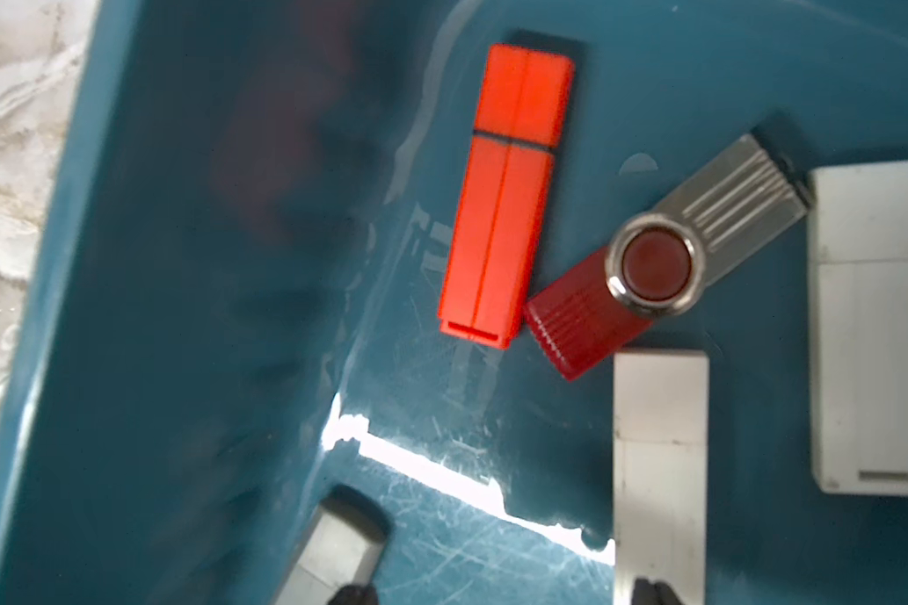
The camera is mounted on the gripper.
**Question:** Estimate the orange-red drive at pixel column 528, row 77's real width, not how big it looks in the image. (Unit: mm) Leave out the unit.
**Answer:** 17

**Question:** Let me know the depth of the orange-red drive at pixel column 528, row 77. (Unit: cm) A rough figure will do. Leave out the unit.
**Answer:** 11

